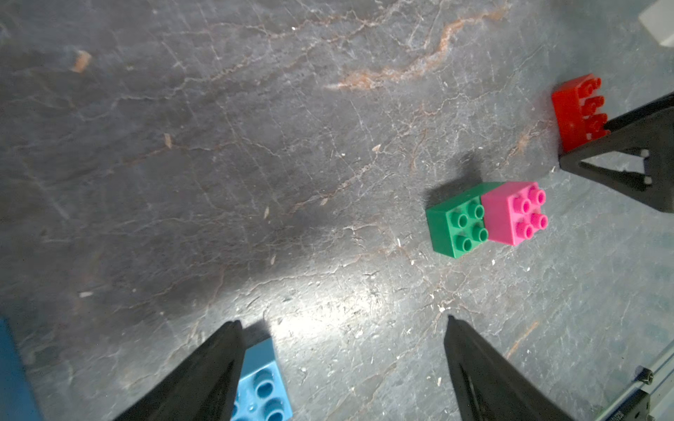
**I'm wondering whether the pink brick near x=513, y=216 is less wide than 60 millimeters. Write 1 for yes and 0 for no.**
1

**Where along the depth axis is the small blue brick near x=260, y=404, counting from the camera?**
112 millimeters.

